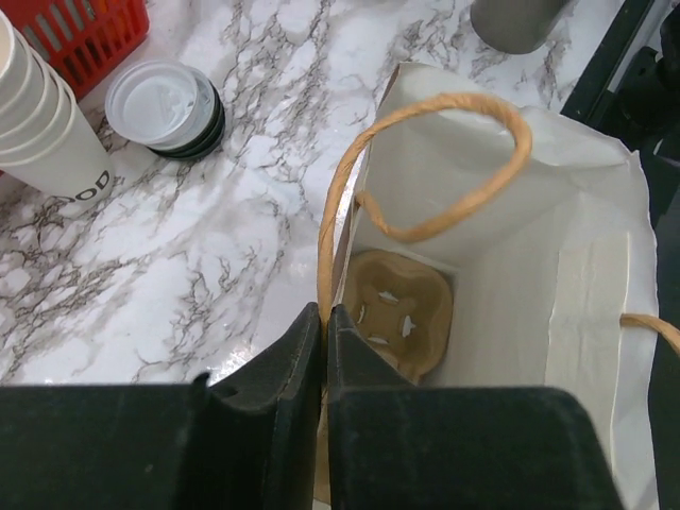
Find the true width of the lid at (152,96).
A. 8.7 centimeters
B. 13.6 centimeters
A. 8.7 centimeters
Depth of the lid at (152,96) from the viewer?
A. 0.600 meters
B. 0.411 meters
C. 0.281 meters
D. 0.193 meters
B. 0.411 meters
